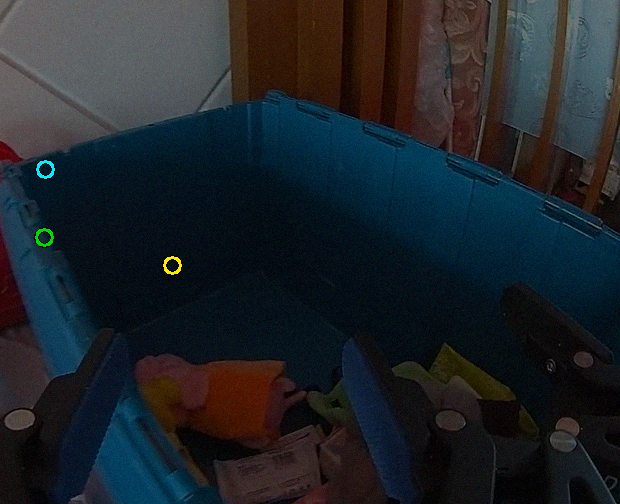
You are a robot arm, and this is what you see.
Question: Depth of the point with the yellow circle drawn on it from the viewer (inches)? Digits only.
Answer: 22.9

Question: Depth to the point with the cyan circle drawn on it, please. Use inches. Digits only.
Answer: 15.6

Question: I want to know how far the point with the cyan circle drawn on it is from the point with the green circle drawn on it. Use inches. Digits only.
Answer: 8.1

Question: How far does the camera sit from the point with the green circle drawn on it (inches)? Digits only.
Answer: 9.8

